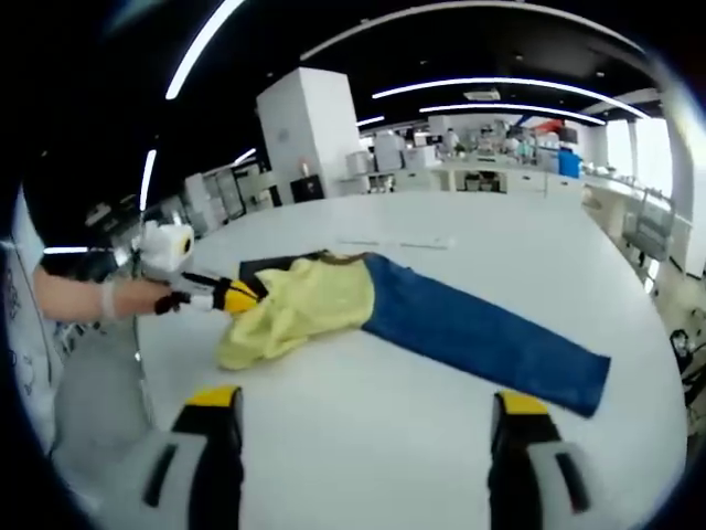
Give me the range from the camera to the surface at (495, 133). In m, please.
4.190
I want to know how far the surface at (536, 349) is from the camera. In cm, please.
20.1
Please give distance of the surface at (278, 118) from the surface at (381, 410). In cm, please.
366.4
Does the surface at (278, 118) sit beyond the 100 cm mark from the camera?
Yep.
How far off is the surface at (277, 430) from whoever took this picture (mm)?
190
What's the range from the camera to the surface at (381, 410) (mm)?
190
